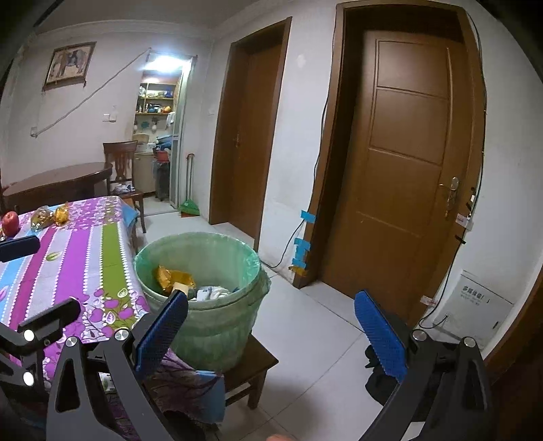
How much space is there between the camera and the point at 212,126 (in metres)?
2.106

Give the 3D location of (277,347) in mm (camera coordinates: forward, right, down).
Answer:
(1000, 30, 629)

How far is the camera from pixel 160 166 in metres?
2.794

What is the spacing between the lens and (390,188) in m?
1.160

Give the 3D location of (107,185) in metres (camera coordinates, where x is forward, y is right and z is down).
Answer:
(1.743, -1.831, -0.505)

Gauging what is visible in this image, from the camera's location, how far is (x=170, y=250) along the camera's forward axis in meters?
0.444

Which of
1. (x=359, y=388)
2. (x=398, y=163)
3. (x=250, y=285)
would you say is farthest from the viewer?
(x=398, y=163)

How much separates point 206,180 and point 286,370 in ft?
7.088

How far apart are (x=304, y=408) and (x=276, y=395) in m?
0.148

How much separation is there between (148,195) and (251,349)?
11.384 ft

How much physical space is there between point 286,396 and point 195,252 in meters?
0.775

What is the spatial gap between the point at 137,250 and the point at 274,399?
4.959 ft

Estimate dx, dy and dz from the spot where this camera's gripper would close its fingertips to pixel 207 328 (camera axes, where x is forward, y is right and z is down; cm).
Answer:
(16.2, -10.2, 11.6)

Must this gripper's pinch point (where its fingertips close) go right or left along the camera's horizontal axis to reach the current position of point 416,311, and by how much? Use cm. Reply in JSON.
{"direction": "right", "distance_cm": 80.4}

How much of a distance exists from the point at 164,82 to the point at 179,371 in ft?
14.100

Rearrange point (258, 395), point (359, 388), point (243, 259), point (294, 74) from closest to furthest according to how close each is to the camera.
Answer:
1. point (243, 259)
2. point (258, 395)
3. point (359, 388)
4. point (294, 74)

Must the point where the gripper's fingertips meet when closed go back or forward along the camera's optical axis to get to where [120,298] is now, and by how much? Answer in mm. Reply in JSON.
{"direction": "forward", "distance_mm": 82}

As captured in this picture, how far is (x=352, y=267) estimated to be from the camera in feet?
4.719

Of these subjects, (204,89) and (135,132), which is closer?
(204,89)

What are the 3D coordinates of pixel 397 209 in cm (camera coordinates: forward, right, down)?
(114.3, 79.3, -13.5)

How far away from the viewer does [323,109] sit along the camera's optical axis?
3.759ft

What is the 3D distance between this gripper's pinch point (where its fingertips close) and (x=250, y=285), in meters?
0.212

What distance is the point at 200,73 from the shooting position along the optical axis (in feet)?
6.808

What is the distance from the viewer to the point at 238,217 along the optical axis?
2378 mm

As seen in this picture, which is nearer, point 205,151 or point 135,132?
point 205,151

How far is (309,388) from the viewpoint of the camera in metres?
0.767
